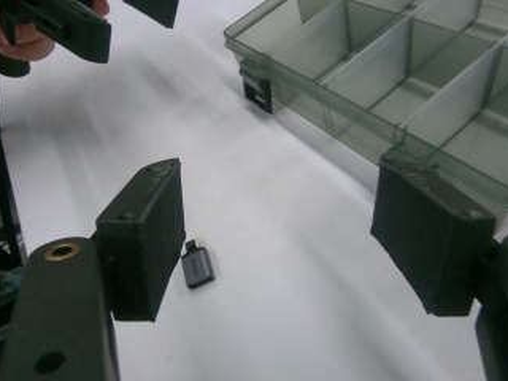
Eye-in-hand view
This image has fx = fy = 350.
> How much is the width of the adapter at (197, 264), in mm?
About 15 mm.
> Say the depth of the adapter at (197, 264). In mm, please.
About 178 mm.
